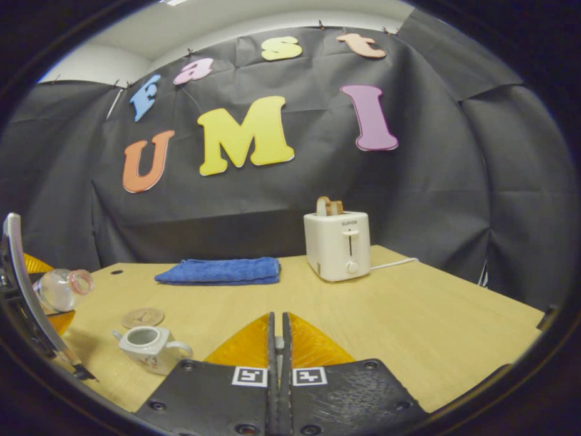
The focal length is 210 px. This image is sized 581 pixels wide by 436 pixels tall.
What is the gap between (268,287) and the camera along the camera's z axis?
0.454m

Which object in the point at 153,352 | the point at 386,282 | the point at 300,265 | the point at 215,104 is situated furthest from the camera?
the point at 215,104

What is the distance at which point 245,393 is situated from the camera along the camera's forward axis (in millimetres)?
46

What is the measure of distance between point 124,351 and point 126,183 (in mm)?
943

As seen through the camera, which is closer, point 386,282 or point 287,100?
point 386,282

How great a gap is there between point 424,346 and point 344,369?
0.708 feet

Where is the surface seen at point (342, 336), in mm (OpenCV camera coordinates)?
(75, 182, 234)

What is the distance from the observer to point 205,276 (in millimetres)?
489

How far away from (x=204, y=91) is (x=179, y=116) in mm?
176

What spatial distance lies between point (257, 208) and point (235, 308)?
430 mm

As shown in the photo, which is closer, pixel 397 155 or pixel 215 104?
pixel 397 155

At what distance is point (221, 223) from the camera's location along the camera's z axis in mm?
731

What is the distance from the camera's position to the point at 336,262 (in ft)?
1.462

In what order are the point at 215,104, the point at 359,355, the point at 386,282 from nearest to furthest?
1. the point at 359,355
2. the point at 386,282
3. the point at 215,104

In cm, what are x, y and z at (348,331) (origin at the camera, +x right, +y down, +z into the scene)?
(8.7, 18.0, 24.6)

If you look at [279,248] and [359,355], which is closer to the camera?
[359,355]

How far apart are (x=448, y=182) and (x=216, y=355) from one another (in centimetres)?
87.6

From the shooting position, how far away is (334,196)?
0.683 meters

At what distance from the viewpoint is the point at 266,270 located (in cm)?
50.1

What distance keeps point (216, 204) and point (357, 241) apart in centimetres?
52.2

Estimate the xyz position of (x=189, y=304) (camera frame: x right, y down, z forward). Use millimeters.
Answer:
(-214, 204, 362)

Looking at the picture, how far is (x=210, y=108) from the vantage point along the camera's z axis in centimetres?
72.3

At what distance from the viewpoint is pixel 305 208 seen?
0.698 m
